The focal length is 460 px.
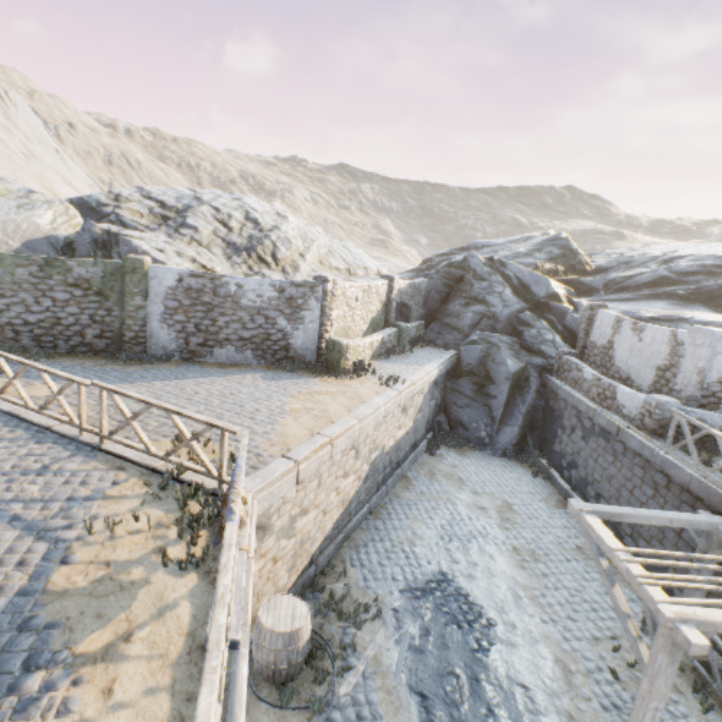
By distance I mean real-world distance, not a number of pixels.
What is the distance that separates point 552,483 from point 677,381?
18.4ft

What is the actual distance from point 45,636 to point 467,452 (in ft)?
52.5

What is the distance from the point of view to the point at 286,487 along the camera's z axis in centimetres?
872

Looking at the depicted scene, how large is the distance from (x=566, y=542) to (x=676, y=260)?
21.5 m

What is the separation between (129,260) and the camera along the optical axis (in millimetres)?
14199

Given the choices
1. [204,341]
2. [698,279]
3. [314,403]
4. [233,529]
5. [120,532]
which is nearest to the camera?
[233,529]

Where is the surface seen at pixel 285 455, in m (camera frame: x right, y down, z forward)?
(-1.51, 1.88, 9.19)

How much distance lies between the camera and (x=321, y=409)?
12351 mm

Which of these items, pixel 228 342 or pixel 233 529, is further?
pixel 228 342

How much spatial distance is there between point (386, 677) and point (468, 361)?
13.8 metres

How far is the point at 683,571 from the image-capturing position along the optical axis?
1077cm

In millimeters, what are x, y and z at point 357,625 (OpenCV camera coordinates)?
(-75, 5404, 9438)

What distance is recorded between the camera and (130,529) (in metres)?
6.68

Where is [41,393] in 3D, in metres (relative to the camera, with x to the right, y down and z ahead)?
(-7.74, 0.79, 11.20)

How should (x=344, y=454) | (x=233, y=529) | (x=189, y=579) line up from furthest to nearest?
(x=344, y=454), (x=189, y=579), (x=233, y=529)

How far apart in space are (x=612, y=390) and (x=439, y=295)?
10878 mm

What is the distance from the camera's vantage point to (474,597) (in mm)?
10821

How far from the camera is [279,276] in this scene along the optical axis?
2139cm

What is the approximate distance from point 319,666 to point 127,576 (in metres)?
4.37

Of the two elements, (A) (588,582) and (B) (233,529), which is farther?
(A) (588,582)

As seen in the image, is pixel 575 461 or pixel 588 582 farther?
pixel 575 461

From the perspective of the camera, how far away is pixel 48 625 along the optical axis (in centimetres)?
497

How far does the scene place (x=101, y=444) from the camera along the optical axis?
353 inches
